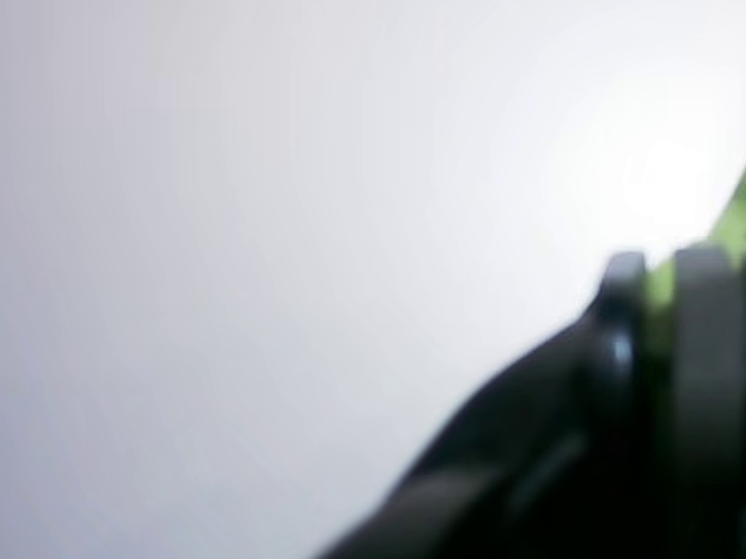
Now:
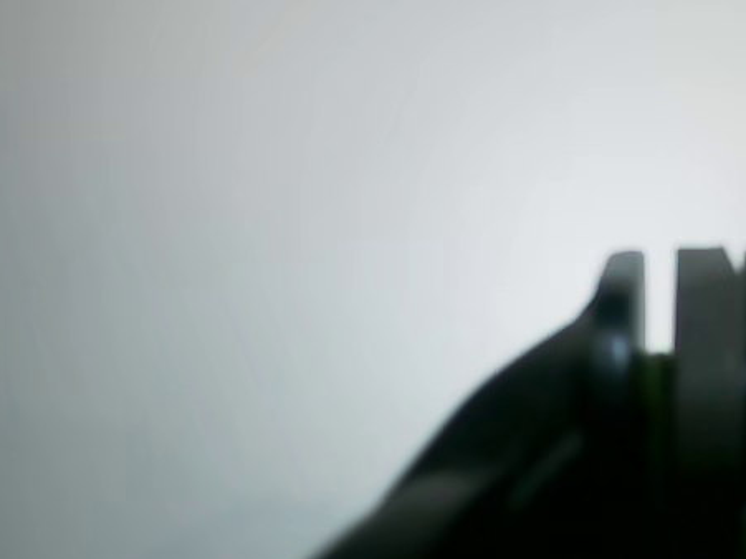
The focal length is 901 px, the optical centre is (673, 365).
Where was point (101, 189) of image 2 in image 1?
out of view
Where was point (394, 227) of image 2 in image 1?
[583, 2]
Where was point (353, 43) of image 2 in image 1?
out of view
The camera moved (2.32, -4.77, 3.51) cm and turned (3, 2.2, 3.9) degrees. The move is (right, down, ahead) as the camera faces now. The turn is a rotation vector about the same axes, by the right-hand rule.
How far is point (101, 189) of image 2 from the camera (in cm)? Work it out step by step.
Same point in image 1: out of view, so can't triangulate
Estimated depth ≈ 19.2 cm
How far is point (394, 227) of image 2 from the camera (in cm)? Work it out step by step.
Same point in image 1: (583, 2)
Lens distortion: small
Corrected for the turn = (583, 2) rotated by (-3, -2.2, -3.9) degrees = (527, 62)
Disparity in y = 62 − 227 = -165 px
Pixels from centre = 62 − 365 = -303 px
Depth = (focal length × move down − pixels from centre × move ahead) ÷ disparity = (901 × (-4.77) − (-303) × 3.51) ÷ (-165) = (-4297.77 − (-1063.53)) ÷ (-165) = -3234.24 ÷ (-165) = 19.6 cm
